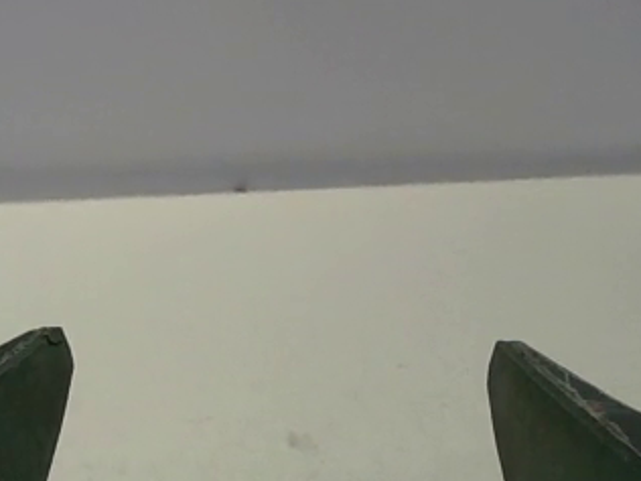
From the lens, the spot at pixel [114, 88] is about 625 mm away.
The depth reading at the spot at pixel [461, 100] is 706 mm.
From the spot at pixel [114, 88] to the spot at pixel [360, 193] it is 229 mm.
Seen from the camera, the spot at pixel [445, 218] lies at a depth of 701 mm.
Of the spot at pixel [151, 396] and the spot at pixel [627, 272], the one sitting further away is the spot at pixel [627, 272].
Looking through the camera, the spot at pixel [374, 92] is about 679 mm away.
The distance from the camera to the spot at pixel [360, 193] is 715 mm.
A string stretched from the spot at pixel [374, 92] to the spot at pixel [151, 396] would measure 318 mm.
